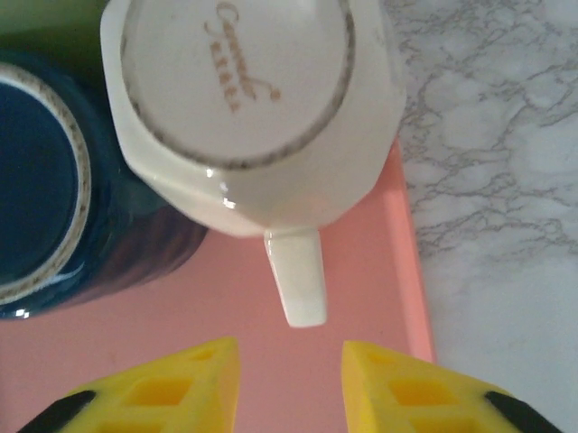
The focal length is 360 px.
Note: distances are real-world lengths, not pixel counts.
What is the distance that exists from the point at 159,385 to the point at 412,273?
0.424 ft

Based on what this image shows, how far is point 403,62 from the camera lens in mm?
175

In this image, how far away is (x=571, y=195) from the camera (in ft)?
0.56

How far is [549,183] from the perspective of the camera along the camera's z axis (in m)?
0.17

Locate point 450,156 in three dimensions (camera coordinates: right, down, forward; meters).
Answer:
(0.079, -0.031, 0.174)

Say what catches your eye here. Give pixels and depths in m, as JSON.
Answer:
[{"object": "dark blue mug", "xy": [54, 180], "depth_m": 0.098}, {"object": "white mug", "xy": [236, 90], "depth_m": 0.064}, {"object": "pink tray", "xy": [136, 335], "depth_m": 0.187}]

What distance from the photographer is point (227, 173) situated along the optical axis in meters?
0.07

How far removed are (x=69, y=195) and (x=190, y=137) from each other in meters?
0.05

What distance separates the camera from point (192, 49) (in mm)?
65

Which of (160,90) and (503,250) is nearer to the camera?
(160,90)

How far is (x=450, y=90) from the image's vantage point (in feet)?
0.57

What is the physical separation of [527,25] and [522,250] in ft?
0.36

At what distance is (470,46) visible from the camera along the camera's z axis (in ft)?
0.56

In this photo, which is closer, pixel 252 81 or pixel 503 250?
pixel 252 81

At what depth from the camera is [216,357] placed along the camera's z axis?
0.254ft

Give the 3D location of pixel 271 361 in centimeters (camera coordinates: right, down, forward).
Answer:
(-0.9, 7.2, 18.1)

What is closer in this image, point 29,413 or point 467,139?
point 467,139

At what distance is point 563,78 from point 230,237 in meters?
0.18
